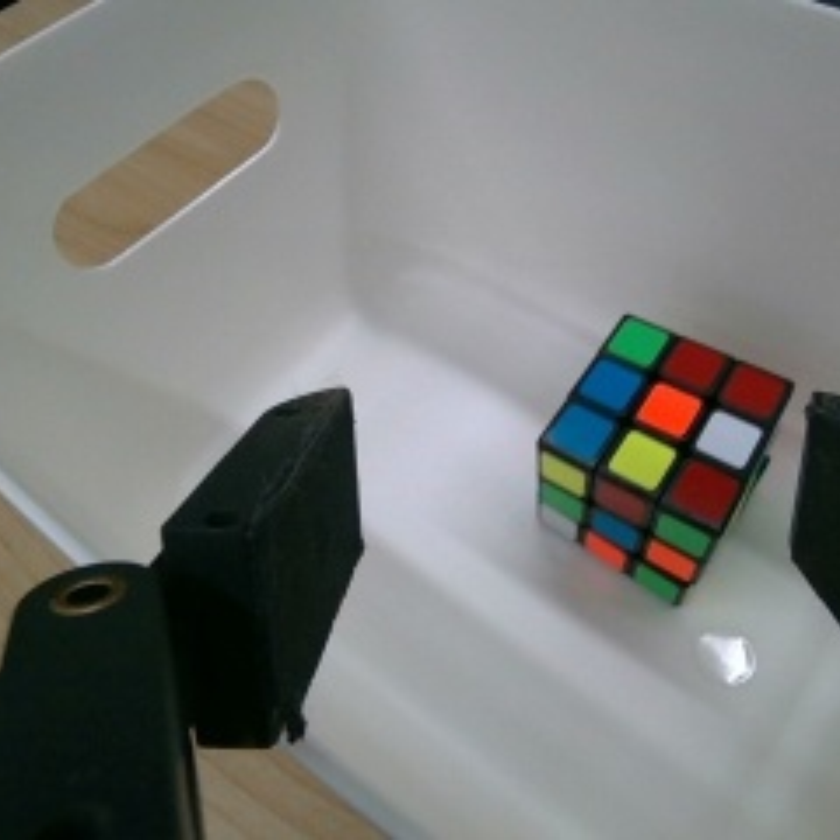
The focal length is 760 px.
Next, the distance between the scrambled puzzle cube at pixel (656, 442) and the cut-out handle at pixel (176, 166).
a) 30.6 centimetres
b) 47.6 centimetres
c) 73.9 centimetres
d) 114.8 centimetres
a) 30.6 centimetres
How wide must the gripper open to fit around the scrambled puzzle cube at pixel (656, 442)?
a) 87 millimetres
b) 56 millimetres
b) 56 millimetres
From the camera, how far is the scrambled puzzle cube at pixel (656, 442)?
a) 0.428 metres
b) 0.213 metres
b) 0.213 metres
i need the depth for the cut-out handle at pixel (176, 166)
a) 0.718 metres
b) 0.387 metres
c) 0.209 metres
b) 0.387 metres
